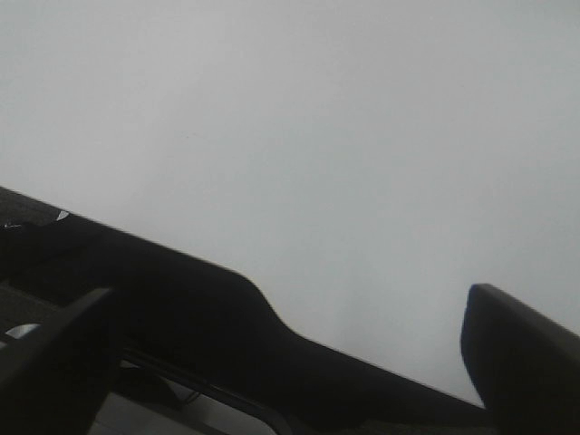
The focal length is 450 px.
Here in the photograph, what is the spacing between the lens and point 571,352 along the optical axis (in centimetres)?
8.5

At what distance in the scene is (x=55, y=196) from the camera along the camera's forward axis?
35.8cm

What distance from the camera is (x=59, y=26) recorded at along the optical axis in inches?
16.00

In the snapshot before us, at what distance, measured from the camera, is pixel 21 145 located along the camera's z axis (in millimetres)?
375

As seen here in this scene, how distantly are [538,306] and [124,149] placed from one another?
0.320m

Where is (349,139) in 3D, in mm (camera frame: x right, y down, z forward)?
(45, -48, 348)

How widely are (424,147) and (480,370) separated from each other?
0.814ft

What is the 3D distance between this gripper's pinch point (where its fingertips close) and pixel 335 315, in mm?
196

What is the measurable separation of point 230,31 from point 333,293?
236mm

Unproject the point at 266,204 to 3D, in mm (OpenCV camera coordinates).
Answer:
(-17, 2, 338)

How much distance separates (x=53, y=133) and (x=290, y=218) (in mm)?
210

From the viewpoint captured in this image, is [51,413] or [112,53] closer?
[51,413]

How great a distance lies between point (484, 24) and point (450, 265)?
0.200 metres

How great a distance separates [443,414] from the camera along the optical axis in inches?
11.42

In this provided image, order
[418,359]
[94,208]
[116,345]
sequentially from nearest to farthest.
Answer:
[116,345], [418,359], [94,208]

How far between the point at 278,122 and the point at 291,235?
9.2 centimetres

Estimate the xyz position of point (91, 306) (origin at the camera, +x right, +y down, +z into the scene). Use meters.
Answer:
(-0.045, 0.024, 0.104)

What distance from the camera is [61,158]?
1.205ft

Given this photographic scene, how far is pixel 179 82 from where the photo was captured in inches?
14.86

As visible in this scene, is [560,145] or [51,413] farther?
[560,145]

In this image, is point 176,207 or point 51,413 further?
point 176,207

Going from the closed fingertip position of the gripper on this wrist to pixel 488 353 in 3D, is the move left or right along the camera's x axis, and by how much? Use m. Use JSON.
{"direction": "right", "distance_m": 0.047}

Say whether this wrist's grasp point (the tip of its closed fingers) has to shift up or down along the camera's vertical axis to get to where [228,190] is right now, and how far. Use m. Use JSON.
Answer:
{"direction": "up", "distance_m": 0.040}

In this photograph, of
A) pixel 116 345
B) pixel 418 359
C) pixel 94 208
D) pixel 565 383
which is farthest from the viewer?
pixel 94 208

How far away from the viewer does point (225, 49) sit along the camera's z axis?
0.383 meters

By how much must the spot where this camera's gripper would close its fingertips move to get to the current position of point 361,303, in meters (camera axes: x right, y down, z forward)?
(0.048, 0.038, 0.189)

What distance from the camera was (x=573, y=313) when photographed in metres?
0.294
